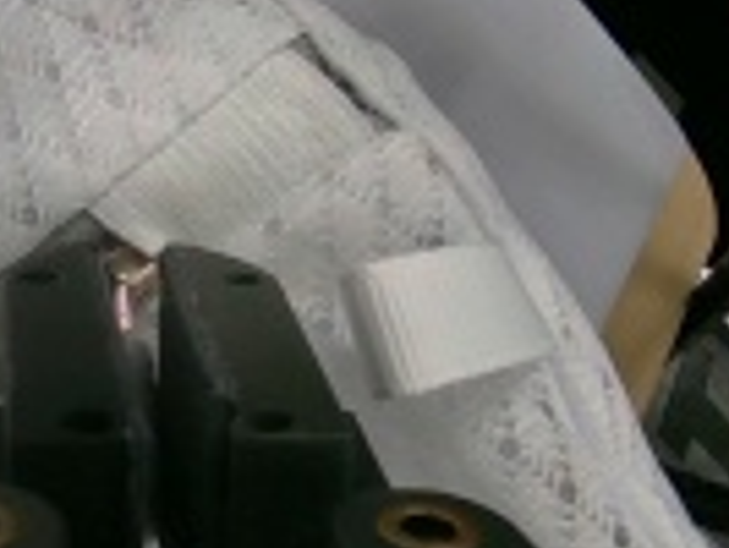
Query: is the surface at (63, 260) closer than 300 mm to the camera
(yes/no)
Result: Yes
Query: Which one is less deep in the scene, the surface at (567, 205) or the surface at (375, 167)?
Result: The surface at (375, 167)
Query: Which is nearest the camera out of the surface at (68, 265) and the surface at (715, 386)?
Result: The surface at (68, 265)
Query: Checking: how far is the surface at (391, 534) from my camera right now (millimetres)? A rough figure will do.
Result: Approximately 76 mm
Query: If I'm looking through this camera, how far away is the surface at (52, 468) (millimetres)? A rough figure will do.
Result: Approximately 81 mm
